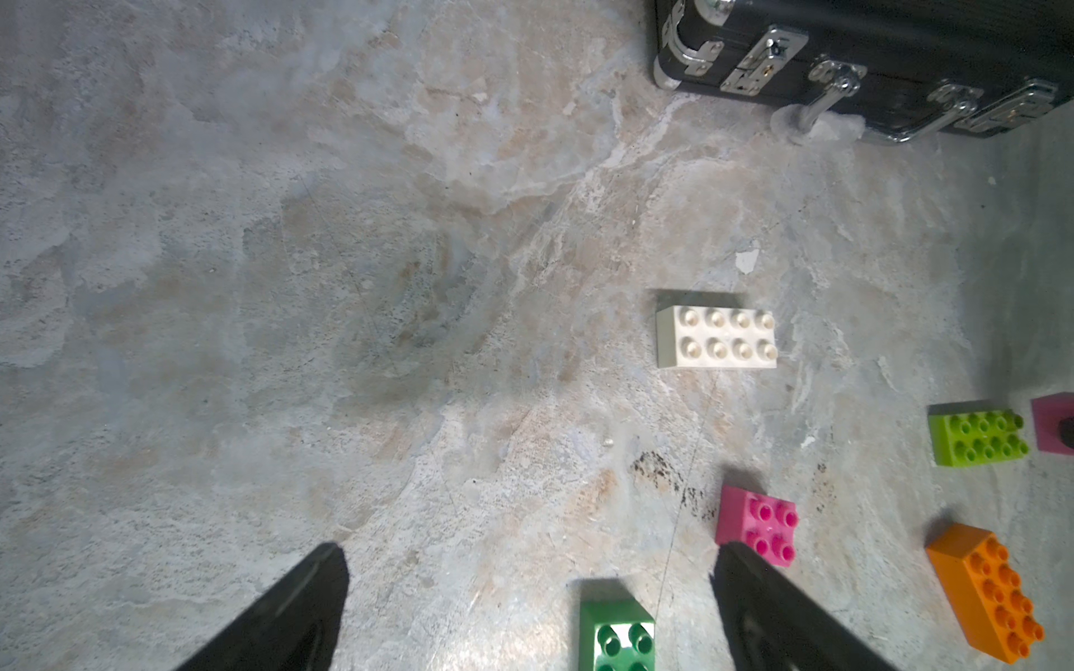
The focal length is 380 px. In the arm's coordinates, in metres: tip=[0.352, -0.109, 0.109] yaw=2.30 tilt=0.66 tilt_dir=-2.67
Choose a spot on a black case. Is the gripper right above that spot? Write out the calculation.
Black case: at (929, 41)
Where the gripper would land: (491, 481)
Offset right in the picture ≈ 0.237 m
Offset up in the picture ≈ 0.226 m
Picture right, in the arm's axes = (cos(yaw), sin(yaw)) = (cos(2.30), sin(2.30)) = (-0.666, 0.746)
Picture up, in the arm's axes = (-sin(yaw), cos(yaw)) = (-0.746, -0.666)
Move = offset right × picture right + offset up × picture up = 0.237 × (-0.666, 0.746) + 0.226 × (-0.746, -0.666) = (-0.326, 0.026) m
Target = tip + move = (0.352, -0.109) + (-0.326, 0.026) = (0.026, -0.083) m
Distance to move = √((-0.326)² + 0.026²) = 0.327 m
Lined up (within 0.02 m)? 0.327 ≥ 0.02, so no
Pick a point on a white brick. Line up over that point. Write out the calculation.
White brick: at (716, 343)
Where the gripper would land: (491, 481)
Offset right in the picture ≈ 0.119 m
Offset up in the picture ≈ 0.068 m
Picture right, in the arm's axes = (cos(yaw), sin(yaw)) = (cos(2.30), sin(2.30)) = (-0.666, 0.746)
Picture up, in the arm's axes = (-sin(yaw), cos(yaw)) = (-0.746, -0.666)
Move = offset right × picture right + offset up × picture up = 0.119 × (-0.666, 0.746) + 0.068 × (-0.746, -0.666) = (-0.130, 0.043) m
Target = tip + move = (0.352, -0.109) + (-0.130, 0.043) = (0.222, -0.066) m
Distance to move = √((-0.130)² + 0.043²) = 0.137 m
Lined up before moving (within 0.02 m)? 0.137 ≥ 0.02, so no
